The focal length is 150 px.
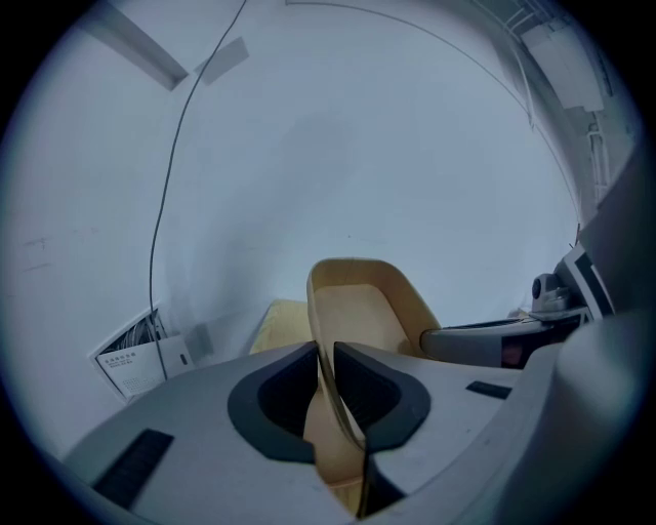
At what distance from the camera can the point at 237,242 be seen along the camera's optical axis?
44.0cm

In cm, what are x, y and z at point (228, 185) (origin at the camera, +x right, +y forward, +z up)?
(-29.9, 39.2, 23.4)

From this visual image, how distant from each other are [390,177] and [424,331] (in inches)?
17.44

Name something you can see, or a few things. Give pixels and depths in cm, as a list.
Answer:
- container (360, 309): 16.6 cm

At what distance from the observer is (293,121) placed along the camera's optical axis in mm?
356

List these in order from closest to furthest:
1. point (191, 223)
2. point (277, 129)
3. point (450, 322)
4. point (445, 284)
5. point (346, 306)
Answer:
point (346, 306), point (277, 129), point (191, 223), point (445, 284), point (450, 322)

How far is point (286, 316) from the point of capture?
42.3 centimetres

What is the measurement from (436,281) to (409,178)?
38.8 centimetres

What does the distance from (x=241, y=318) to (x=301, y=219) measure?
1.359 ft

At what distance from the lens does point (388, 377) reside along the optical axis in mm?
56

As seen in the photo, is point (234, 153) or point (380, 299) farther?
point (234, 153)

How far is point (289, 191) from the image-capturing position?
0.415 m

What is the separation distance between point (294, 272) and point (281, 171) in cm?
30.4

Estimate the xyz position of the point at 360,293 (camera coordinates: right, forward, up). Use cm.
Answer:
(3.9, 17.8, -3.7)

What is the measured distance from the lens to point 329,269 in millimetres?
166

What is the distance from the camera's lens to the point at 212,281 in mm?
466

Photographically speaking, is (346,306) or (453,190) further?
(453,190)

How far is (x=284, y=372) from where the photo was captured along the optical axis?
0.222ft
